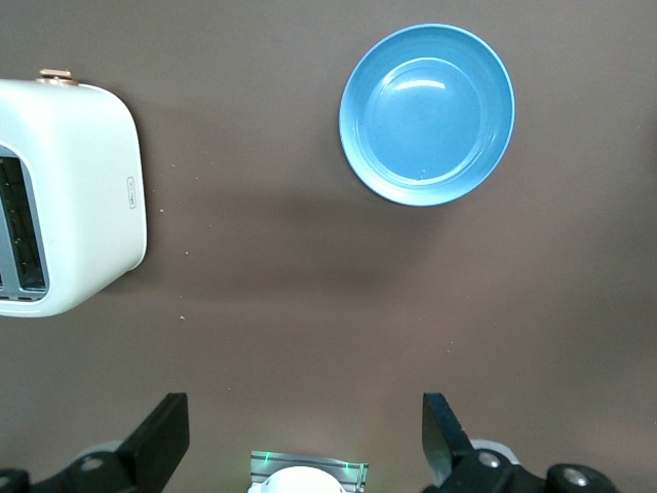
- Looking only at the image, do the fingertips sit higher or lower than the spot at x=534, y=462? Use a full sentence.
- The fingertips are higher in the image.
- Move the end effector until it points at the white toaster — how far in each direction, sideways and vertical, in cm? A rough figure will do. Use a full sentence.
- Pointing the fingers straight at the white toaster calls for a shift of 23 cm to the left and 10 cm up.
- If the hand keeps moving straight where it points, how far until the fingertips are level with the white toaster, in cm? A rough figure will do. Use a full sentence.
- The fingertips would draw level with the white toaster after a forward move of 21 cm.
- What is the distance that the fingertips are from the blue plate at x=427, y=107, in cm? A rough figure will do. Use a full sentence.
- The gap from the gripper tips to the blue plate is around 40 cm.
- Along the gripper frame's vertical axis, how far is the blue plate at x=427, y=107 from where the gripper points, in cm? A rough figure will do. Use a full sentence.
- The gripper's vertical error to the blue plate at x=427, y=107, expressed in its own frame, is 20 cm up.
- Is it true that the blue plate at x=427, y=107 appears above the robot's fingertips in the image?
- Yes.
